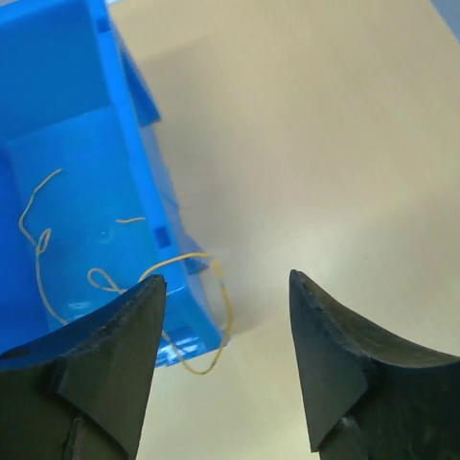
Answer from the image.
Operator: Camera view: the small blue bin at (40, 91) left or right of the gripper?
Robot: left
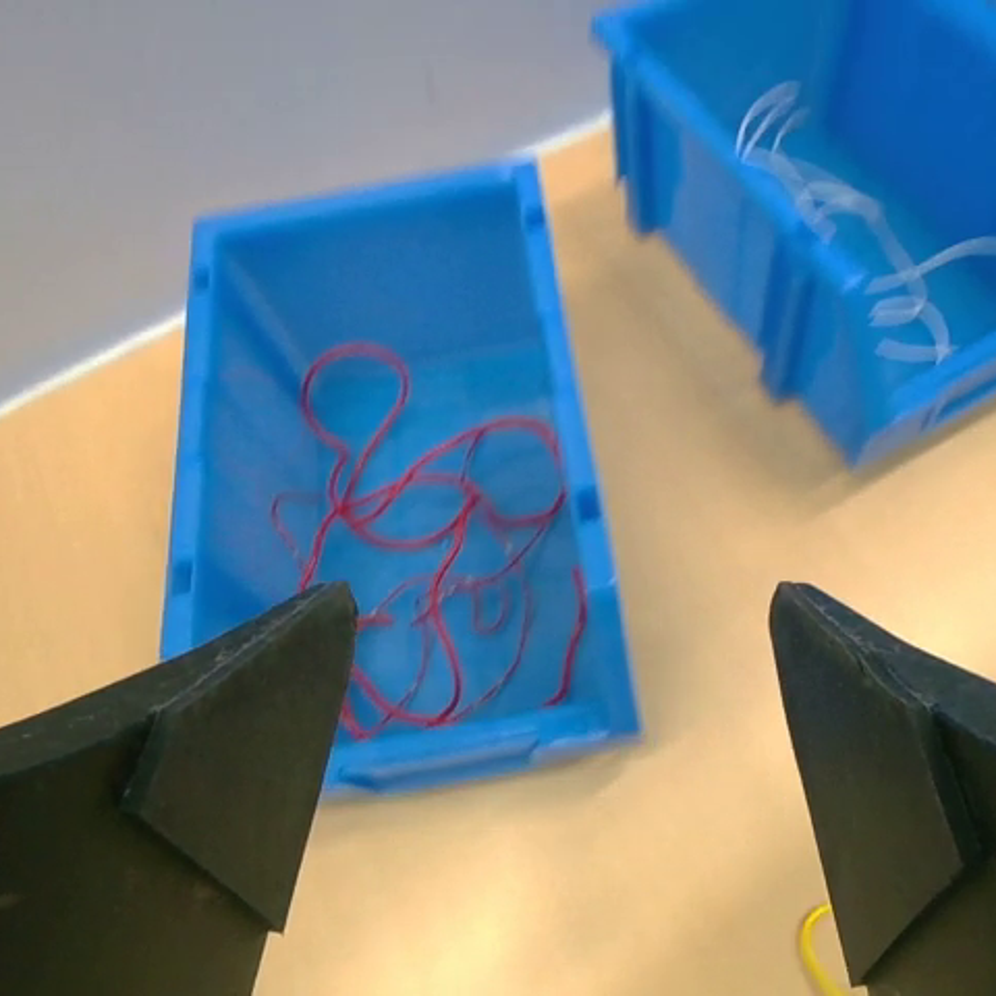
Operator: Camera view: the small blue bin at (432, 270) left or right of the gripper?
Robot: left
